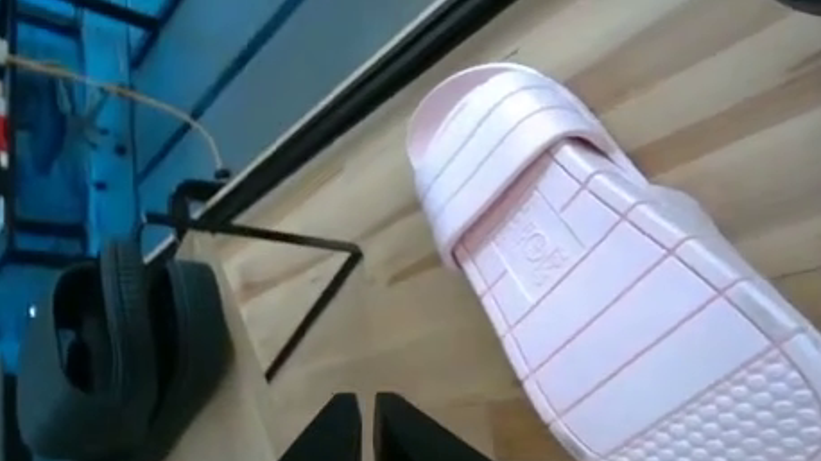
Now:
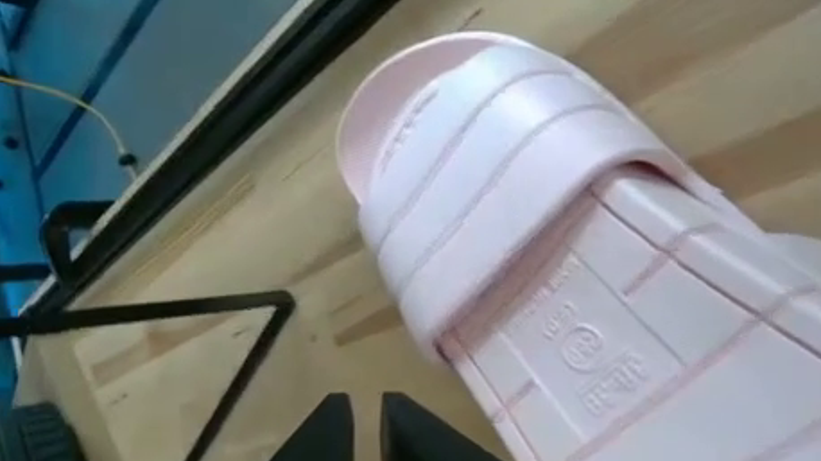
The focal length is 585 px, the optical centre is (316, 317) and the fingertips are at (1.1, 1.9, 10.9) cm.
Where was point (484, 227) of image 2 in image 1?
[486, 176]
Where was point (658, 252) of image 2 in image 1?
[579, 185]
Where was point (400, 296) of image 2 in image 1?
[434, 222]
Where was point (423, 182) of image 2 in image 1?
[456, 153]
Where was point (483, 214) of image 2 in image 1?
[486, 168]
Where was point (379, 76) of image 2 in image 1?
[437, 91]
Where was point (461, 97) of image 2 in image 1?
[483, 102]
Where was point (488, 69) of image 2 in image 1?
[502, 85]
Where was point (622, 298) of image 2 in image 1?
[559, 214]
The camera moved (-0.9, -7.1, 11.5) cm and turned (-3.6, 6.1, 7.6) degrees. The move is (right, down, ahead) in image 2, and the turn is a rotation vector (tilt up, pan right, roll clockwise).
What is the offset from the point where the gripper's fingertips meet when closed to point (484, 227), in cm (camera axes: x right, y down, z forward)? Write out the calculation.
Match in image 1: (486, 176)
Lens distortion: small
Without the rotation = (486, 176) rotated by (3.6, -6.1, -7.6) degrees = (401, 123)
Shift in y = 123 − 227 = -104 px
Pixels from centre = 123 − 317 = -194 px
Depth = (focal length × move down − pixels from centre × move ahead) / shift = (585 × (-7.1) − (-194) × 11.5) / (-104) = (-4153.5 − (-2231)) / (-104) = -1922.5 / (-104) = 18.5 cm
Right of the camera = (x − centre x) × depth / focal length = (484 − 316) × 18.5 / 585 = 5.3 cm
Down from the camera = (y − centre y) × depth / focal length = (227 − 317) × 18.5 / 585 = -2.8 cm
Offset = (right, down, depth) − fingertips = (5.3, -2.8, 18.5) − (1.1, 1.9, 10.9) = (4.2, -4.7, 7.6) cm
Is that point where the fingertips would close? no
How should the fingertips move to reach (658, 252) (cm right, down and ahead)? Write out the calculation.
Match in image 1: (579, 185)
Lens distortion: small
Without the rotation = (579, 185) rotated by (3.6, -6.1, -7.6) degrees = (490, 123)
Shift in x = 490 − 658 = -168 px
Pixels from centre = 490 − 316 = 174 px
Depth = (focal length × move right − pixels from centre × move ahead) / shift = (585 × (-0.9) − 174 × 11.5) / (-168) = (-526.5 − 2001) / (-168) = -2527.5 / (-168) = 15.0 cm
Right of the camera = (x − centre x) × depth / focal length = (658 − 316) × 15.0 / 585 = 8.8 cm
Down from the camera = (y − centre y) × depth / focal length = (252 − 317) × 15.0 / 585 = -1.7 cm
Offset = (right, down, depth) − fingertips = (8.8, -1.7, 15.0) − (1.1, 1.9, 10.9) = (7.7, -3.6, 4.1) cm
Is that point where the fingertips would close? no
